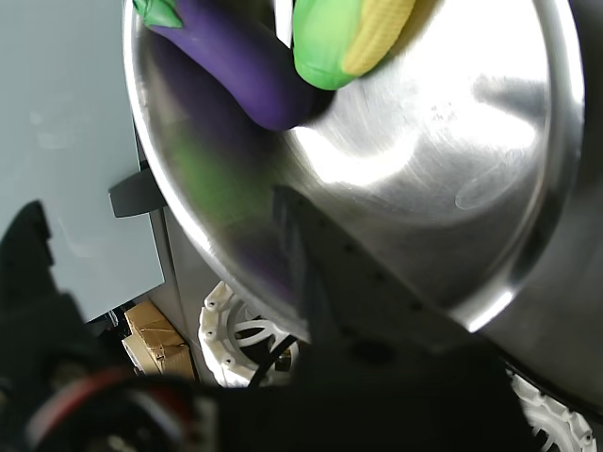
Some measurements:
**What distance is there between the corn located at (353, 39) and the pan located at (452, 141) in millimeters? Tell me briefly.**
70 millimetres

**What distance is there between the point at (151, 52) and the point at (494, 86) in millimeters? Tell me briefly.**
177 millimetres

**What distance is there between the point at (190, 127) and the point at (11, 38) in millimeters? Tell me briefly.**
265 millimetres

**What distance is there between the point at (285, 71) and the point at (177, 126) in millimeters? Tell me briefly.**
68 millimetres

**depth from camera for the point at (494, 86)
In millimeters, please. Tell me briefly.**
157 millimetres or so.

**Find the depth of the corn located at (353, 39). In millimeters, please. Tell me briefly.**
Approximately 162 millimetres.

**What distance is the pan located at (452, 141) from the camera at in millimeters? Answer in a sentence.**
Its depth is about 185 millimetres.

